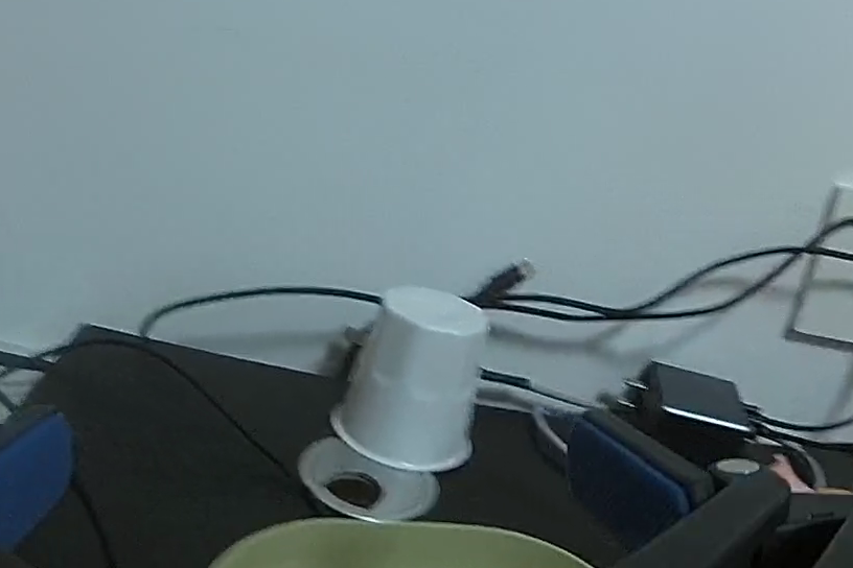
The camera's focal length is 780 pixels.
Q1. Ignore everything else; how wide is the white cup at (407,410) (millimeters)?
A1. Approximately 57mm.

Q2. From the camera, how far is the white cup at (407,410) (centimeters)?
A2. Approximately 34.4cm.

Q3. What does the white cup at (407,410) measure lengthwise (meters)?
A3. Approximately 0.086m.

